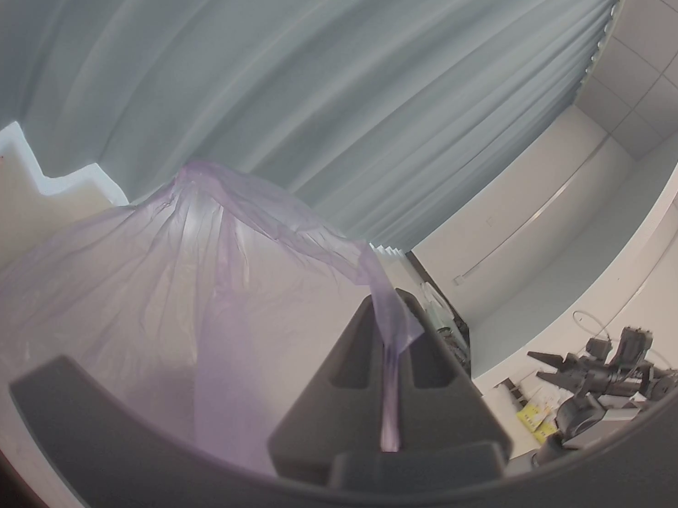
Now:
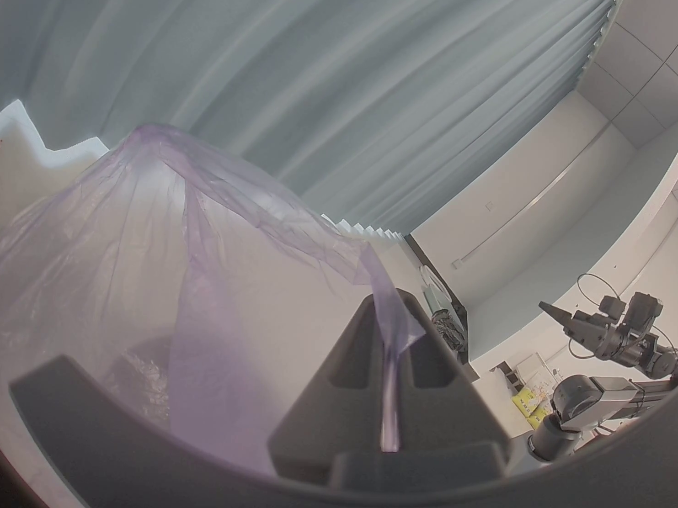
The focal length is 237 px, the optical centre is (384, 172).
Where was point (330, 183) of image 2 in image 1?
[332, 204]
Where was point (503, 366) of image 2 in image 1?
[507, 382]
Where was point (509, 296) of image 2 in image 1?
[511, 311]
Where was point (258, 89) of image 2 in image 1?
[262, 114]
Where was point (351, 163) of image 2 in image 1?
[353, 184]
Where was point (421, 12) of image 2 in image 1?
[423, 35]
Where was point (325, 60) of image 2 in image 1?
[329, 86]
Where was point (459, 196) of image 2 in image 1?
[460, 212]
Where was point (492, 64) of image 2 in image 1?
[492, 83]
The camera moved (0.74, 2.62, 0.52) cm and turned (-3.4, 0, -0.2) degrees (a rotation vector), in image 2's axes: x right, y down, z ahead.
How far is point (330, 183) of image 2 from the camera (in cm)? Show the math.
Same point in image 1: (332, 204)
Lens distortion: small
With the camera's turn undone = (332, 204) rotated by (3.4, 0, 0.2) degrees = (332, 190)
Disparity in y = 190 - 183 = 7 px, too small to triangulate
Depth by eye ≈ 93.6 cm
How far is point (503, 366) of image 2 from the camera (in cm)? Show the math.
Same point in image 1: (507, 382)
Lens distortion: too large to triangulate
Depth by eye ≈ 174.9 cm
